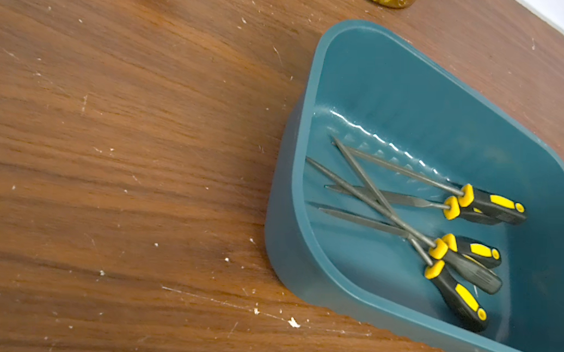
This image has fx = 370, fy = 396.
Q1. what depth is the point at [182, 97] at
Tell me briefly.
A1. Somewhere near 9.5 inches.

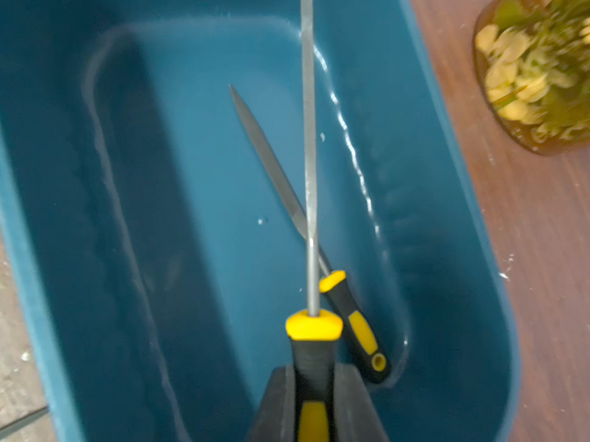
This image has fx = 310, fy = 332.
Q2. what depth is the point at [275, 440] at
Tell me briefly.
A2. Somewhere near 2.3 inches.

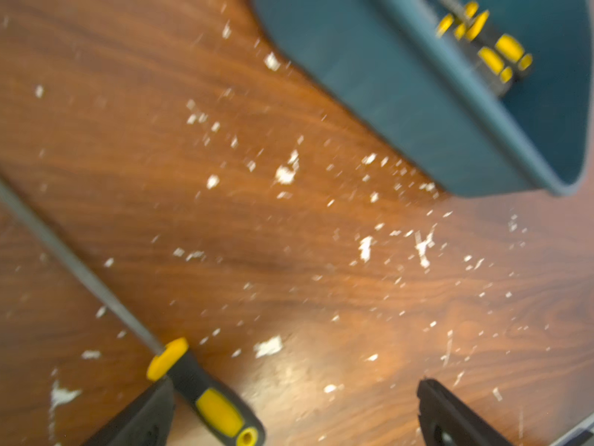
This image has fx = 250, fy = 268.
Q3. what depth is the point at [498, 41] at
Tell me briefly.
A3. Somewhere near 8.3 inches.

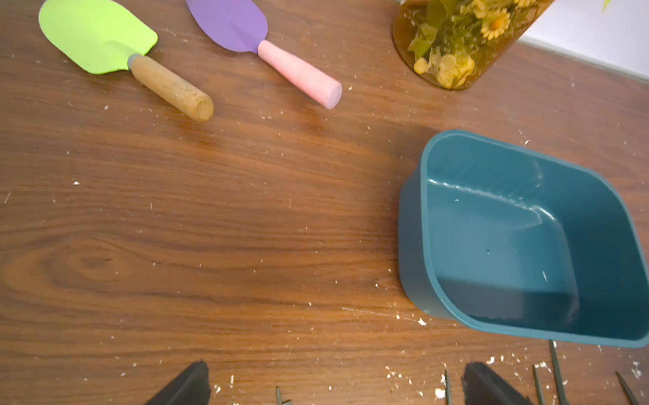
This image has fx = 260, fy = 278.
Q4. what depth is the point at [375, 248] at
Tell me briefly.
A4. Somewhere near 10.0 inches.

